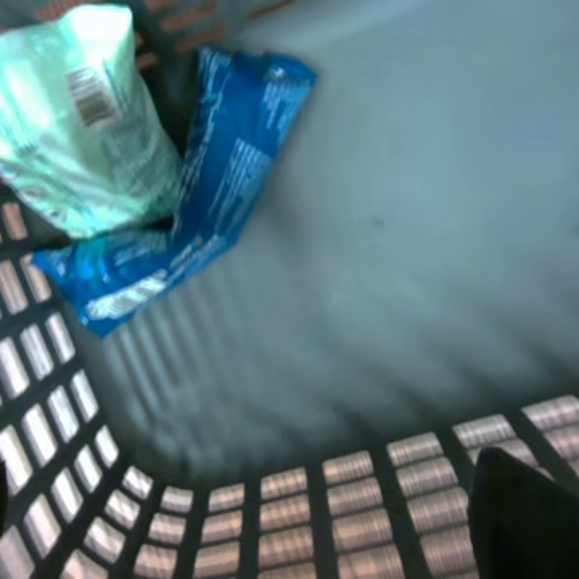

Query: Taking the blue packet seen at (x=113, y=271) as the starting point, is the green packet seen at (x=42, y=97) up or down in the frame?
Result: up
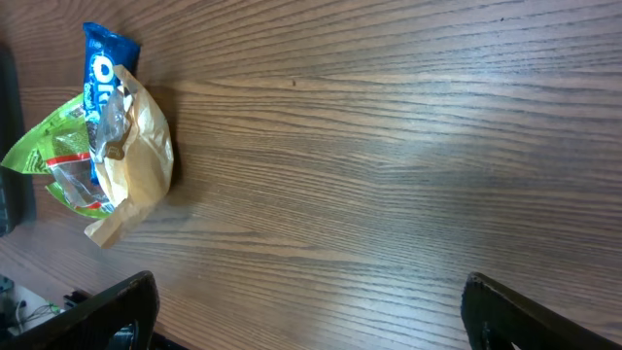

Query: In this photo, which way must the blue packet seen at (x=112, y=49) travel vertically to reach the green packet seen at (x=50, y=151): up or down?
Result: down
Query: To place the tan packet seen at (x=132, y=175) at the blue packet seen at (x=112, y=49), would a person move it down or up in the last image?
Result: up
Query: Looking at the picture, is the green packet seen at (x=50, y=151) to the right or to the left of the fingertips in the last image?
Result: left
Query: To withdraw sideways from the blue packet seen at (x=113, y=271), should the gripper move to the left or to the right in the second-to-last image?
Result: right
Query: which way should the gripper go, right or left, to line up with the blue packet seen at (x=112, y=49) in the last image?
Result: left
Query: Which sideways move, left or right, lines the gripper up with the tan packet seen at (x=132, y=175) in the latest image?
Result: left
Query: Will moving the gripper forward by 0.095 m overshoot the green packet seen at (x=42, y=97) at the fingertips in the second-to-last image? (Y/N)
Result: N
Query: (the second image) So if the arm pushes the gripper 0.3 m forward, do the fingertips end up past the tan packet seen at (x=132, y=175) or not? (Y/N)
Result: Y
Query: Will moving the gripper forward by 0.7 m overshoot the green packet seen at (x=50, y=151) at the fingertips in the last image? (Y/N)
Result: Y
